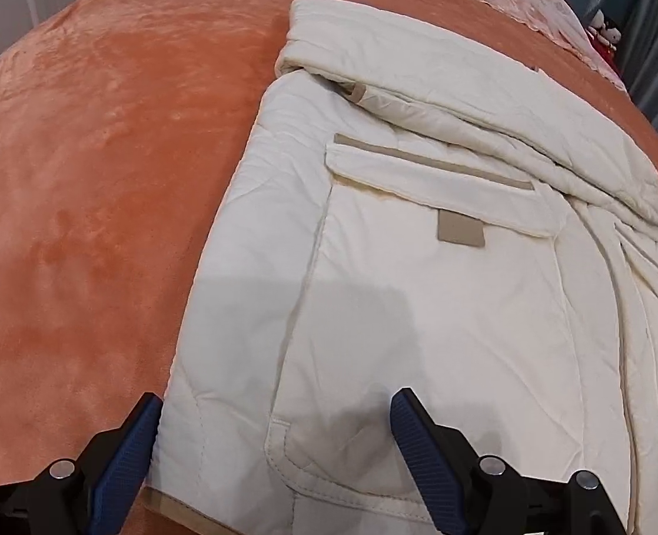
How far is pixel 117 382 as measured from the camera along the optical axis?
11.8cm

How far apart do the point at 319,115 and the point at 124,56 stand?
7.96 inches

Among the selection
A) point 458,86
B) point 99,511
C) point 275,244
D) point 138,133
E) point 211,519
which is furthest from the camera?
point 458,86

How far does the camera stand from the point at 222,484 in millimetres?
94

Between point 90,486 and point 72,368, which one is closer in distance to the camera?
point 90,486

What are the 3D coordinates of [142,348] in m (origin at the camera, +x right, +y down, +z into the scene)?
(-0.074, 0.032, 0.129)

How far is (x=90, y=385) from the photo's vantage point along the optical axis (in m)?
0.112

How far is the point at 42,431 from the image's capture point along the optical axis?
0.096 metres

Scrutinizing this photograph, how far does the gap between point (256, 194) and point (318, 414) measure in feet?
0.321

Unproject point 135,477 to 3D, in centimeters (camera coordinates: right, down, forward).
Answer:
(-5.1, 5.7, 7.6)

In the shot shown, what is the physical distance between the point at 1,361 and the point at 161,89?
215mm

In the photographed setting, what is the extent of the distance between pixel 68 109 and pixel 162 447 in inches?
9.54

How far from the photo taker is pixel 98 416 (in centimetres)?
10.7

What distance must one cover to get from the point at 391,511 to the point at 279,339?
7.5cm

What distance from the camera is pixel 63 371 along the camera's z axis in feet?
0.364

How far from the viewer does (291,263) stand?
0.479 ft

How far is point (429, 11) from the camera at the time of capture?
56.1cm

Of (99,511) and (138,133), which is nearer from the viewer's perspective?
(99,511)

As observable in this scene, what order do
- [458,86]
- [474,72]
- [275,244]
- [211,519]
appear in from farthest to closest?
[474,72] > [458,86] > [275,244] > [211,519]

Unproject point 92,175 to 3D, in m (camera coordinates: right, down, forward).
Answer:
(-0.131, -0.055, 0.168)

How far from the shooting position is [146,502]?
0.084m

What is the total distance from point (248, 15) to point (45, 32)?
0.255 m

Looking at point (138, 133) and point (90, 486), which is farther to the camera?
point (138, 133)
